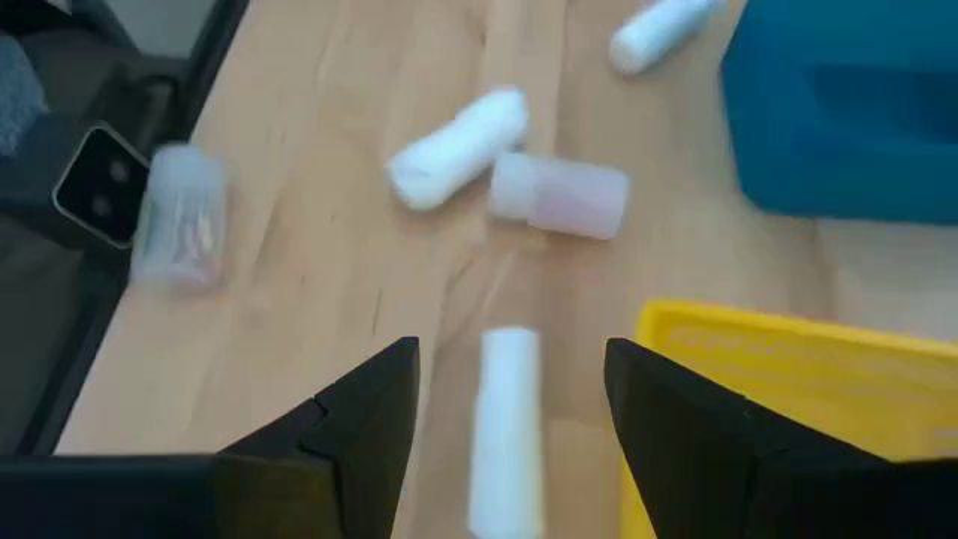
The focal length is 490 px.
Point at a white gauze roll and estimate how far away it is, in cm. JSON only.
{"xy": [443, 159], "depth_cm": 22.5}
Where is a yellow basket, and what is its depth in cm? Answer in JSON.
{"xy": [862, 382], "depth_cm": 18.8}
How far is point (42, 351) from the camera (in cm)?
21.1
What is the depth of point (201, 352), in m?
0.21
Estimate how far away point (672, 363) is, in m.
0.09
